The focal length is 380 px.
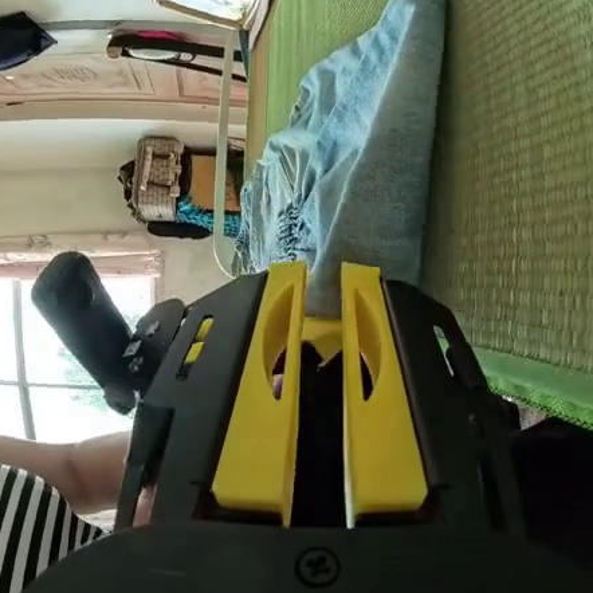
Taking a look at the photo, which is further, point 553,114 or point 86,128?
point 86,128

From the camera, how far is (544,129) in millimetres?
120

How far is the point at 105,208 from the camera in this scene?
2385 mm

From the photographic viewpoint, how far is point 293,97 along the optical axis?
0.508 m

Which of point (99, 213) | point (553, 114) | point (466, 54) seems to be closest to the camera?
point (553, 114)

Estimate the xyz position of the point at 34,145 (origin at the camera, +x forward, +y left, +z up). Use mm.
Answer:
(1876, 1604, 877)

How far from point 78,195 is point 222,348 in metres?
2.784

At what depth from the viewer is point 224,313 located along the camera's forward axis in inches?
3.84

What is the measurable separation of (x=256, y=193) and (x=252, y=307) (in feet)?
1.695

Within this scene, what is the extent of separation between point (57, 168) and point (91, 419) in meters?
1.914

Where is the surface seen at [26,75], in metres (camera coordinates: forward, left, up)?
(1.180, 1.143, 0.883)

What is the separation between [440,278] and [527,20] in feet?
0.444

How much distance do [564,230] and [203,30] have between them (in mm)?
1212

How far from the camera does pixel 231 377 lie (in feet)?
0.266

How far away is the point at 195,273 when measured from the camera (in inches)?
101.76

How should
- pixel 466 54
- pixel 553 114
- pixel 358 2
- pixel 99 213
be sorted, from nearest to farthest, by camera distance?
1. pixel 553 114
2. pixel 466 54
3. pixel 358 2
4. pixel 99 213

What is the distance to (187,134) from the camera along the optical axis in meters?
1.887

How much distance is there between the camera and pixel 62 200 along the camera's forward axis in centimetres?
231.3

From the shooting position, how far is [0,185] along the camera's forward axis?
7.214ft

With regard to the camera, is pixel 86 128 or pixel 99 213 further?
pixel 99 213

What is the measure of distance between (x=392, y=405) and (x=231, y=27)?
1109 millimetres

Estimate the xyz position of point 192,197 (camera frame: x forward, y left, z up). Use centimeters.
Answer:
(204.8, 59.1, 54.7)

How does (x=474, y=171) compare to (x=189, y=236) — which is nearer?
(x=474, y=171)
